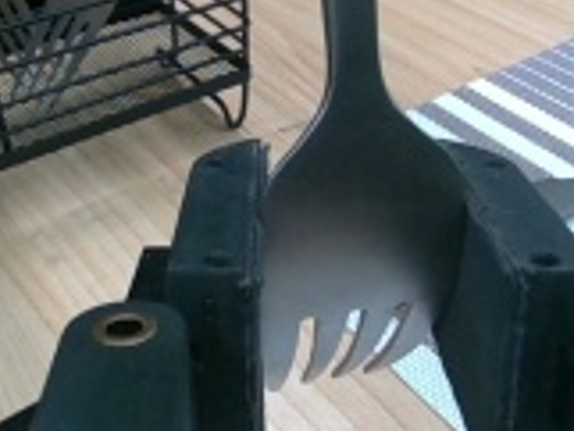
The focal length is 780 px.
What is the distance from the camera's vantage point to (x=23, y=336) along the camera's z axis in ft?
0.811

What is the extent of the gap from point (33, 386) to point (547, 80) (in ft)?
0.867

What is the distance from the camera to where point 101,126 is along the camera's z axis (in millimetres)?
289

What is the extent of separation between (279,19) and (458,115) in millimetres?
126

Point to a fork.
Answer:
(347,172)

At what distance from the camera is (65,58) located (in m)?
0.310

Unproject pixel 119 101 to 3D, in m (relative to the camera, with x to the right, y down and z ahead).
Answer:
(-0.075, -0.052, 0.345)

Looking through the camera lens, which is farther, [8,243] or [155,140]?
[155,140]

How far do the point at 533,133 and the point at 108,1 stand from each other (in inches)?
7.23

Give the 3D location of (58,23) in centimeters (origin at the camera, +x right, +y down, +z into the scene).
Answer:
(-8.9, -7.5, 29.6)

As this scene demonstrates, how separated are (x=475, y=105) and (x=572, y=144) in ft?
0.150

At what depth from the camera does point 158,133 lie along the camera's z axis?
1.091 ft

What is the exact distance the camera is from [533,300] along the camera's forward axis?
0.248 feet

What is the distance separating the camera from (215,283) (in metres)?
0.075

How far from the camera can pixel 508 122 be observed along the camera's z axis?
33.6 cm

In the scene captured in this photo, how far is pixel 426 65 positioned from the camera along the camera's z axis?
375mm

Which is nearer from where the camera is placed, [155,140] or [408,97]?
[155,140]
